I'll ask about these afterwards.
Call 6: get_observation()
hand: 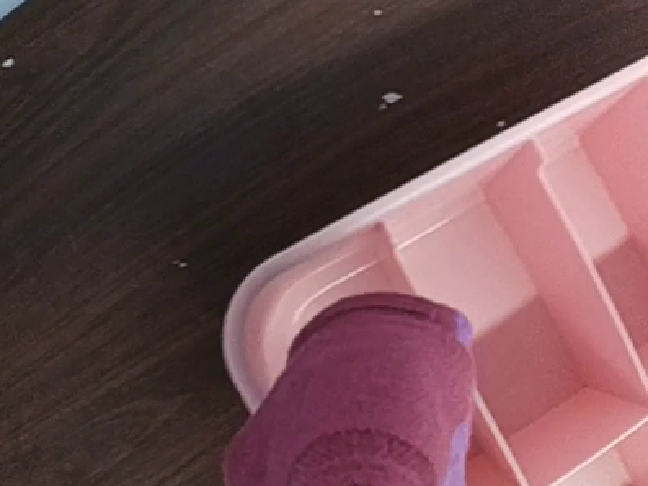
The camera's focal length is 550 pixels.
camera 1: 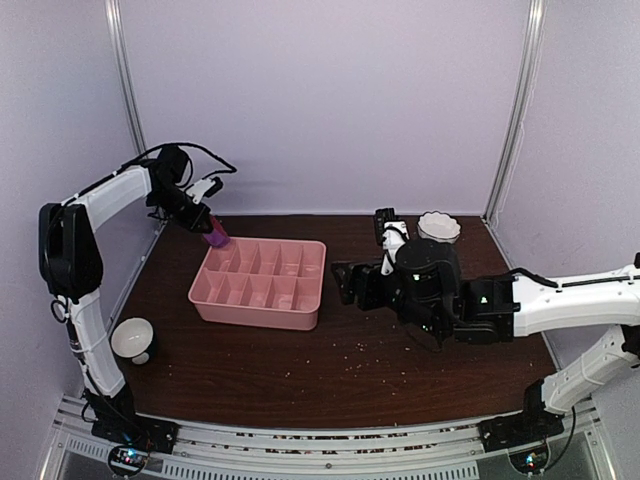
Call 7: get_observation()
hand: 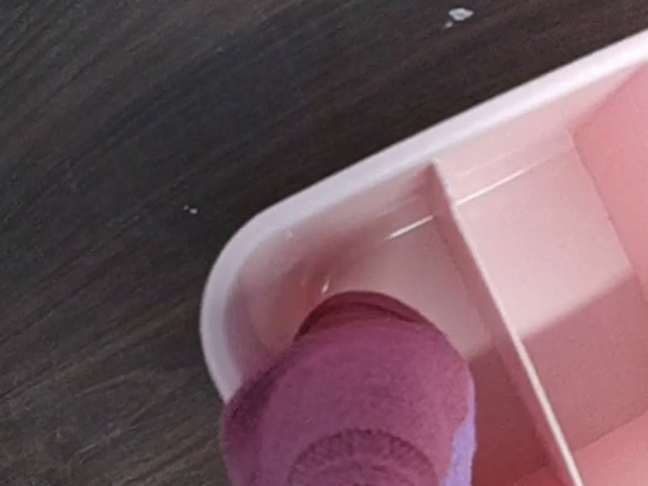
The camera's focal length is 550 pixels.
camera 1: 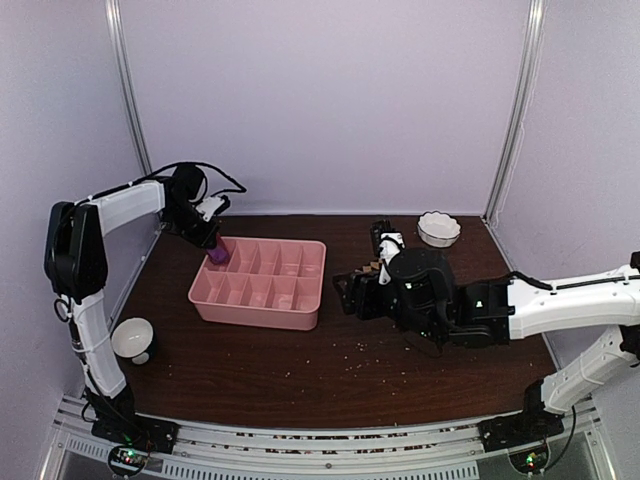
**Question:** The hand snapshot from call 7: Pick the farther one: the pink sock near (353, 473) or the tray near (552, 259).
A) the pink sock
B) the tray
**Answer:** B

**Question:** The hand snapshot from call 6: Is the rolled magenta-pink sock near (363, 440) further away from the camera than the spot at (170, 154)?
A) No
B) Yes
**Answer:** A

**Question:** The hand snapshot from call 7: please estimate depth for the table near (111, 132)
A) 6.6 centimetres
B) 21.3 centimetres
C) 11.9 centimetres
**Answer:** B

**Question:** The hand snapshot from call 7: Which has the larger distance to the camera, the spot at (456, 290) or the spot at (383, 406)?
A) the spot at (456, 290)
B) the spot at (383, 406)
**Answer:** A

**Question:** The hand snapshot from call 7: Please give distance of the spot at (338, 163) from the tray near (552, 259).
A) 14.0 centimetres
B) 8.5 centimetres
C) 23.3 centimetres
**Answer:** B

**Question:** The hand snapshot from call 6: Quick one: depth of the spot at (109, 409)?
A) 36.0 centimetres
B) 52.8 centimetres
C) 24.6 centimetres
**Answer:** C

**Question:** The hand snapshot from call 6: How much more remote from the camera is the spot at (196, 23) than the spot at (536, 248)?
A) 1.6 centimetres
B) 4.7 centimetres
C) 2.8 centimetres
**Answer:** B

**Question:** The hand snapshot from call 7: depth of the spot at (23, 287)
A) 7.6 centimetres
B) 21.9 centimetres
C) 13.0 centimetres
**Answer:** B

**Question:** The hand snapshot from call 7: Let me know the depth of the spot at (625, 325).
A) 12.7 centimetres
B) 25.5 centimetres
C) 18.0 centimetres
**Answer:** C

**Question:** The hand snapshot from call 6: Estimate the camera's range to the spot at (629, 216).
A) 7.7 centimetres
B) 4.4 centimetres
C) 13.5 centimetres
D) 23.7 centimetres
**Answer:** D

